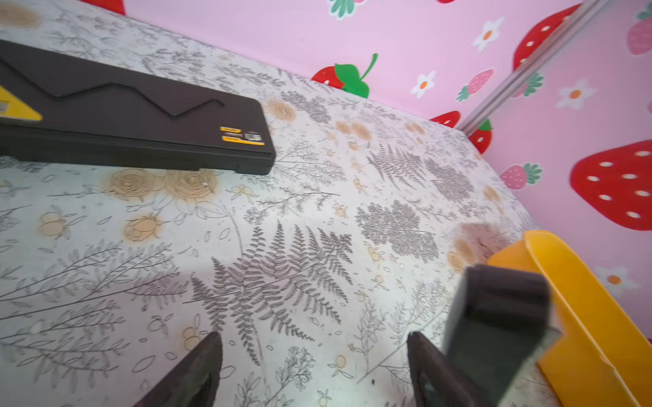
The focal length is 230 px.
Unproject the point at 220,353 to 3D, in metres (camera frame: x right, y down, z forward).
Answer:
(-0.038, 0.052, 0.091)

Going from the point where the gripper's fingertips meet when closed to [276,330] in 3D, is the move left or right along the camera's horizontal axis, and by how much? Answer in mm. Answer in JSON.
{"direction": "left", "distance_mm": 29}

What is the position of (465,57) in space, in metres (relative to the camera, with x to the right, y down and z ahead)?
(0.348, -0.340, 0.532)

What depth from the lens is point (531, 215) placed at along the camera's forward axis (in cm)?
60.9

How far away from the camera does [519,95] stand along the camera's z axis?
630 millimetres

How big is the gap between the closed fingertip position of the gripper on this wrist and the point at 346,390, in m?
0.105

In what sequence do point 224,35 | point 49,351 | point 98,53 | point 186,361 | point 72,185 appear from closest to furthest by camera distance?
point 186,361 → point 49,351 → point 72,185 → point 98,53 → point 224,35

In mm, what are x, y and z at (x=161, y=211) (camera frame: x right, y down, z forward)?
(-121, -1, 177)

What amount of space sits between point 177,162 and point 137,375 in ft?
0.471

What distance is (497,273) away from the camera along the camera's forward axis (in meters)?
0.092

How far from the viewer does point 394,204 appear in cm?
32.2

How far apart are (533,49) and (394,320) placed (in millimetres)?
765

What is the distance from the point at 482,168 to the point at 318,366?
0.638 meters

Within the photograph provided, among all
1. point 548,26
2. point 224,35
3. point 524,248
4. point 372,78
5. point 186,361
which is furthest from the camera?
point 548,26

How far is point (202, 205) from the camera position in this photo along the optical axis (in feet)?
0.639

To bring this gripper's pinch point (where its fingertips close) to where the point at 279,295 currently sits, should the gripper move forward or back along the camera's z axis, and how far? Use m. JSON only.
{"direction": "forward", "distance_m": 0.089}

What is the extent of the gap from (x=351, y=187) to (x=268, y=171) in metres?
0.114

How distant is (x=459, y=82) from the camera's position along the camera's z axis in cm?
58.7

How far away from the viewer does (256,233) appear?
0.666 ft

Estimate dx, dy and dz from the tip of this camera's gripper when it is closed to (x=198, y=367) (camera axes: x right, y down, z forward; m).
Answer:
(-0.038, -0.004, -0.020)

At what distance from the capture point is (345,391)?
6.58 inches

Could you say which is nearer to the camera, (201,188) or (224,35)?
(201,188)

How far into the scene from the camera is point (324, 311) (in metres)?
0.192

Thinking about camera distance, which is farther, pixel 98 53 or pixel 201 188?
pixel 98 53

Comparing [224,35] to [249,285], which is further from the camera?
[224,35]

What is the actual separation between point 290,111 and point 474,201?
0.393 m

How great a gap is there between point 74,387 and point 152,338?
0.113ft
